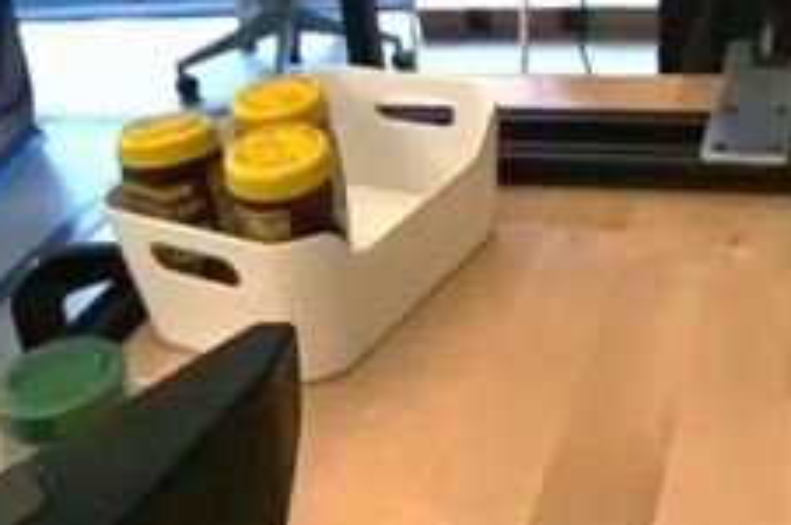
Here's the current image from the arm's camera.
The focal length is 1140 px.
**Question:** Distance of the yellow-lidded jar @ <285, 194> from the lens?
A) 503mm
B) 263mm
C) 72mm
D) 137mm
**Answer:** A

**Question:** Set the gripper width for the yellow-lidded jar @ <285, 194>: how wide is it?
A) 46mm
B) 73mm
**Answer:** A

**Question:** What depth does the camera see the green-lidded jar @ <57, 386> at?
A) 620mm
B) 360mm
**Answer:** B

